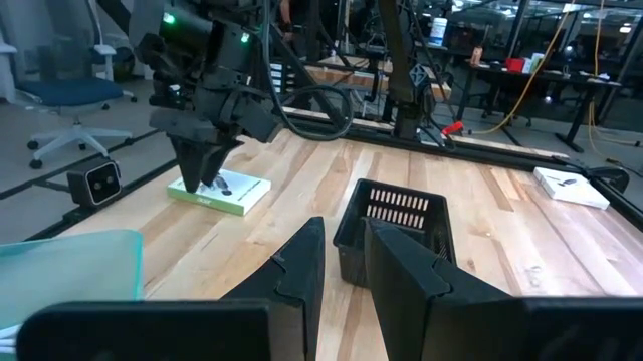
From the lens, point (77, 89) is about 237.6 cm away.
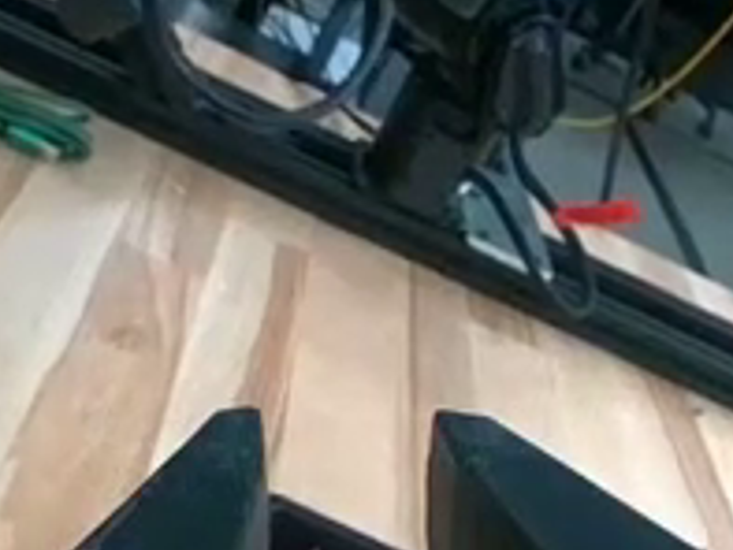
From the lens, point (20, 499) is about 35.3 cm away.
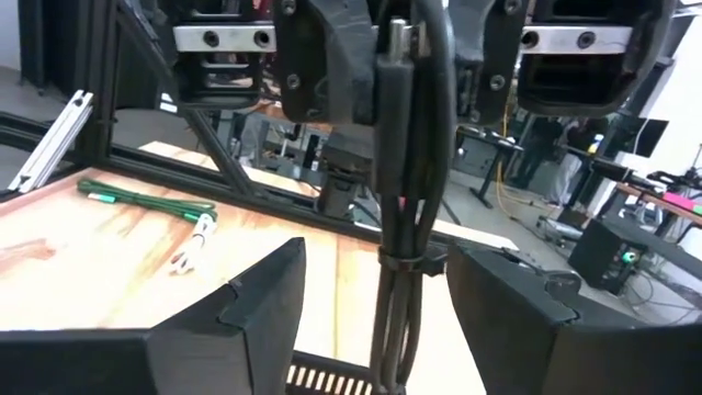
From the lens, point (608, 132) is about 356.7 cm away.
